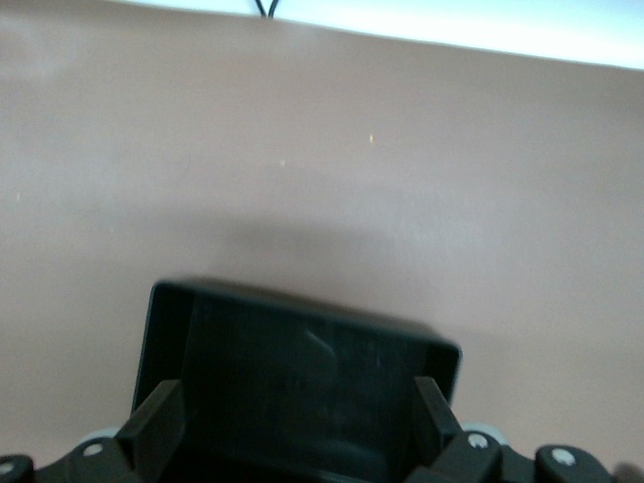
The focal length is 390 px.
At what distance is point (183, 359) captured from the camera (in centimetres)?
49.9

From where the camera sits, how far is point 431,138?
476 mm

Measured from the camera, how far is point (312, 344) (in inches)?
19.20

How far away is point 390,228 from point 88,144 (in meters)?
0.41

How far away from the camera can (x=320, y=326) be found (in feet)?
1.59

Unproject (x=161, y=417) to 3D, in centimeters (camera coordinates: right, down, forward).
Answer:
(-5.4, 5.8, 12.8)

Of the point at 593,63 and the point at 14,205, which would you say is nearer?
the point at 593,63

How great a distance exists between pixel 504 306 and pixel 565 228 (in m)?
0.12

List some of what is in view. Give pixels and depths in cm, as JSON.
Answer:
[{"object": "box", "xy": [302, 362], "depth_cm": 49.0}]

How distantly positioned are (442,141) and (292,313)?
0.923ft

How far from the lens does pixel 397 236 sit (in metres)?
0.48

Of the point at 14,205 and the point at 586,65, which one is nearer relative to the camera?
the point at 586,65

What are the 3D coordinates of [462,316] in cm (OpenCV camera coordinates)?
(17.1, 9.1, 48.1)

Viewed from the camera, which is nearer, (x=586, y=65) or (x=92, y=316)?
(x=586, y=65)

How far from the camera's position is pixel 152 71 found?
0.50 m

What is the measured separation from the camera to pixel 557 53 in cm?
46.0

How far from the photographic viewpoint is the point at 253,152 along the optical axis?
49.3 centimetres

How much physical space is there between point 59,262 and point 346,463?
46.1cm
